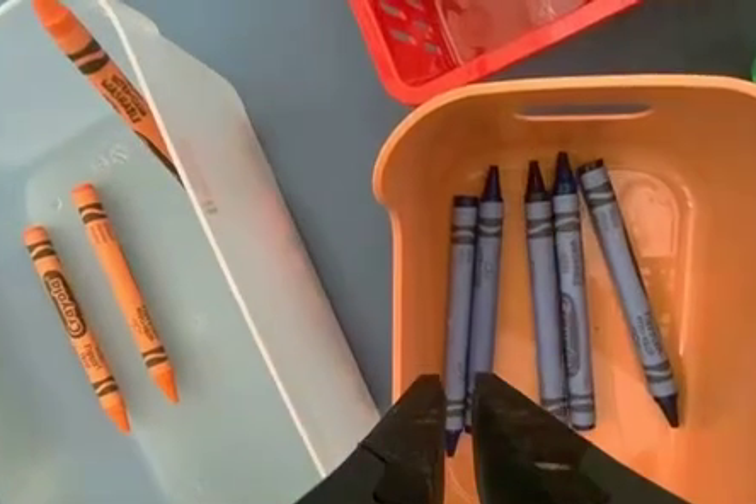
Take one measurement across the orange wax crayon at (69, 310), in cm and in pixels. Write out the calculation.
Physical span ≈ 9.2 cm
Edges: (30, 227), (126, 433)
Span in the image = √((126 - 30)² + (433 - 227)²) = 227 px
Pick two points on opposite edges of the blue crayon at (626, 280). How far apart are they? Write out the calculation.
Physical span ≈ 8.9 cm
Edges: (589, 163), (674, 426)
Span in the image = √((674 - 589)² + (426 - 163)²) = 276 px
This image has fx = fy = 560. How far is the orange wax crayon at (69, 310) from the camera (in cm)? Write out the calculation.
Depth = focal length × physical span / span in the image = 560 × 9.2 / 227 = 22.7 cm
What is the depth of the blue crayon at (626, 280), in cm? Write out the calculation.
Depth = focal length × physical span / span in the image = 560 × 8.9 / 276 = 18.1 cm
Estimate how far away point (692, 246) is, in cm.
17.4
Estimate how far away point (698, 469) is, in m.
0.17
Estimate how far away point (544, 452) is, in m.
0.07
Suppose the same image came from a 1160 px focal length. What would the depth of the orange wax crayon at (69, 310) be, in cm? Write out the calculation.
Depth = focal length × physical span / span in the image = 1160 × 9.2 / 227 = 47.0 cm
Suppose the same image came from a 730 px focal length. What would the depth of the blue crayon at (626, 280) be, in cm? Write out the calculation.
Depth = focal length × physical span / span in the image = 730 × 8.9 / 276 = 23.5 cm
